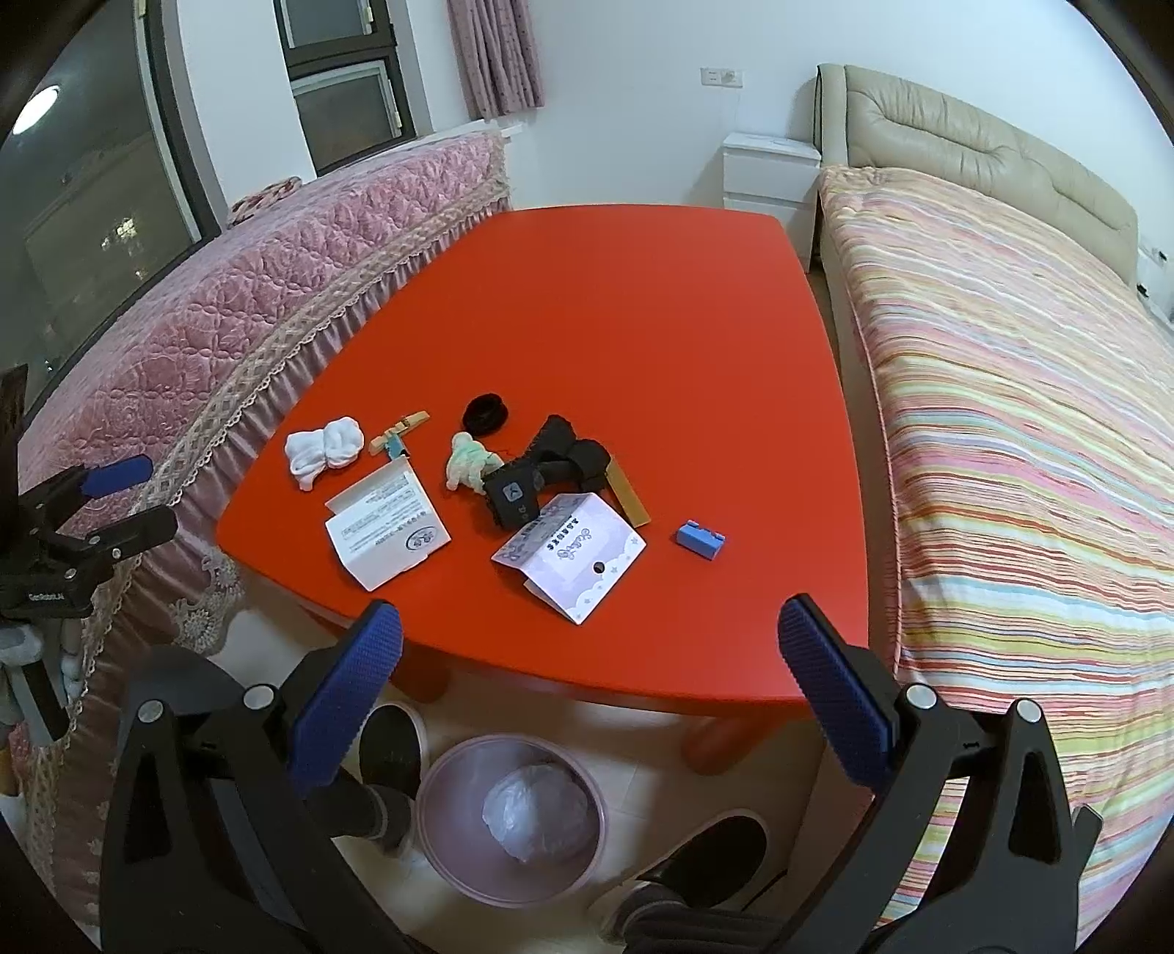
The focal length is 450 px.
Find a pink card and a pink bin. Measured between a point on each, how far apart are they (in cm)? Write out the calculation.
Pink card: pixel (569, 551), depth ≈ 24.8 cm
Pink bin: pixel (439, 789), depth ≈ 41.4 cm
Offset across the image ≈ 36.2 cm
Depth offset = 41.4 - 24.8 = 16.6 cm
Total distance = √(offset across the image² + depth offset²) = √(36.2² + 16.6²) = 39.8 cm
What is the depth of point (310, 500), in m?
0.33
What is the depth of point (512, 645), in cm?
23.5
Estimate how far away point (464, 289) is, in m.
0.53
